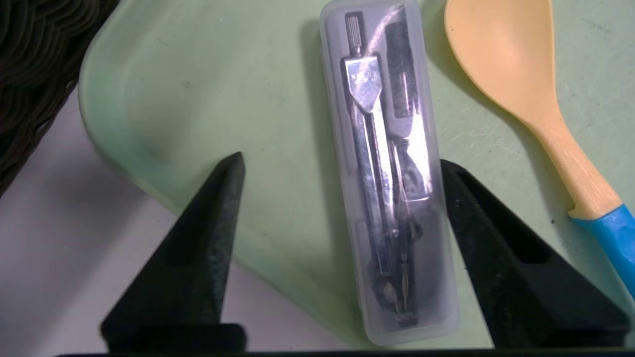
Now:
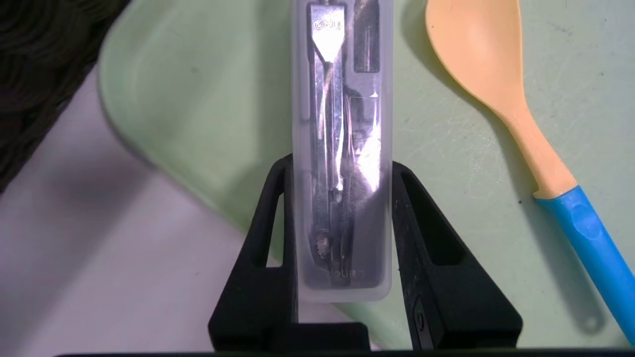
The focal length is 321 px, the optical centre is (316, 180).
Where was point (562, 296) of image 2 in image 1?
hidden
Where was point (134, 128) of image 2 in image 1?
[122, 150]
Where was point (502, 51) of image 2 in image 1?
[532, 54]
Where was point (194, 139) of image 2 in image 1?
[189, 160]
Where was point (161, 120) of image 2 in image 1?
[151, 141]
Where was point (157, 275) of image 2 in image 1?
hidden
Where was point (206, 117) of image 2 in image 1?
[201, 136]
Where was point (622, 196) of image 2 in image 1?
out of view
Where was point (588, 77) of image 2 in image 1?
[629, 79]
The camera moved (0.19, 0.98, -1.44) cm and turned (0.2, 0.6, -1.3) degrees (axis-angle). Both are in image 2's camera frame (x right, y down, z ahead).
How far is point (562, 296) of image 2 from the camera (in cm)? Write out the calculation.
Same point in image 1: hidden, so can't triangulate
Estimated depth ≈ 14.8 cm
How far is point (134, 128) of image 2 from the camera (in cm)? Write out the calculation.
Same point in image 1: (122, 150)
Lens distortion: small
Without the rotation = (122, 150) rotated by (-0.2, -0.6, 1.3) degrees = (118, 146)
Parallax in y = 146 - 128 = 18 px
Pixels from centre = 146 - 180 = -34 px
Depth = (focal length × move down - pixels from centre × move ahead) / parallax = (321 × 0.98 - (-34) × (-1.44)) / 18 = (314.58 - 48.96) / 18 = 265.62 / 18 = 14.8 cm
